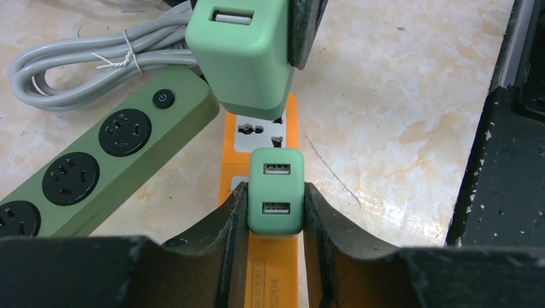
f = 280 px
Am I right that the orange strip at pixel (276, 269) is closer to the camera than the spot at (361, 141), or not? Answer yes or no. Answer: yes
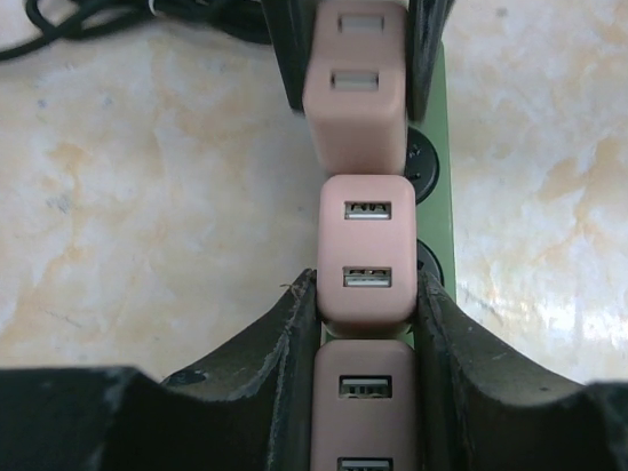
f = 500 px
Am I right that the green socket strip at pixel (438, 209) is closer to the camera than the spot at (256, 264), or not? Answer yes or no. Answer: yes
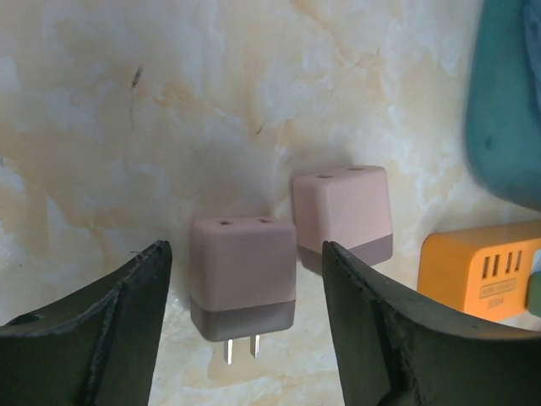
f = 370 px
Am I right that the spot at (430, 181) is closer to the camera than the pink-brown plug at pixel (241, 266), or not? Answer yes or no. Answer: no
